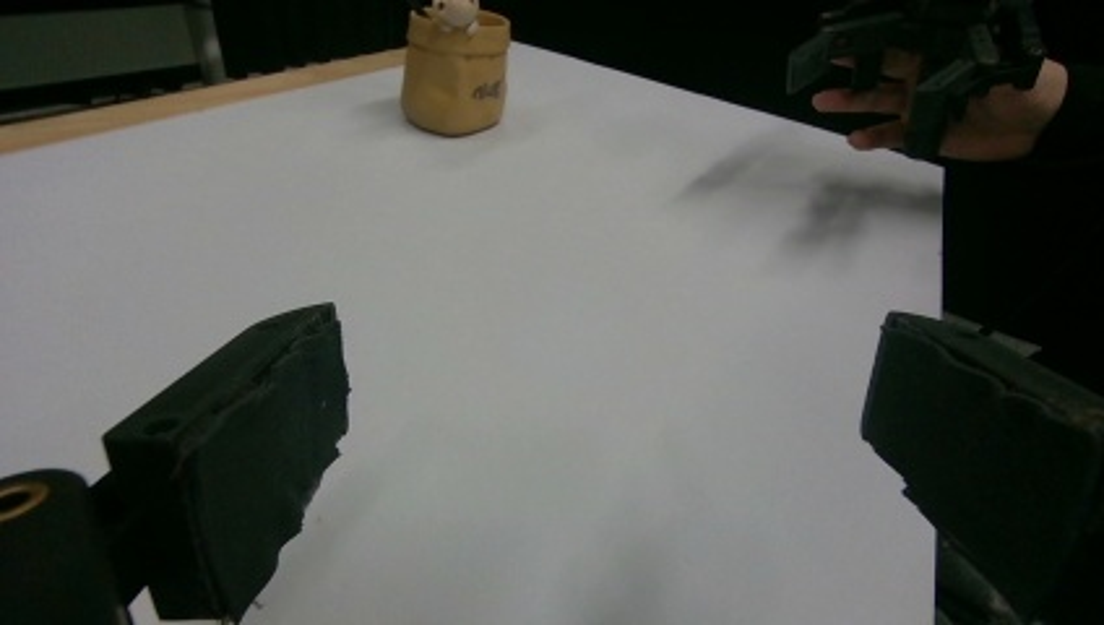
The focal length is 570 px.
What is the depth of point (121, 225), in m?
0.287
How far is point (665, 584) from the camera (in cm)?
17.7
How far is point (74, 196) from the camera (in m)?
0.303
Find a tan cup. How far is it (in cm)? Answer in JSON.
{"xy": [454, 71], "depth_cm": 40.7}
